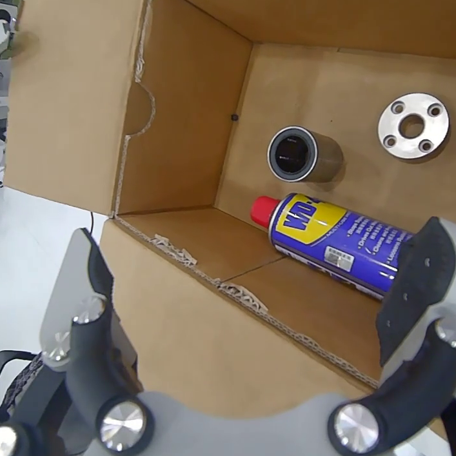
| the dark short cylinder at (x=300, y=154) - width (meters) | 0.047 |
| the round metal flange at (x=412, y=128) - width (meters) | 0.059 |
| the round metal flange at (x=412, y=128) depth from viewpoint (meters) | 0.279 |
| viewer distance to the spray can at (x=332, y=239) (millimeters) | 277 |
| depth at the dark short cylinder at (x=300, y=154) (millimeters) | 302 |
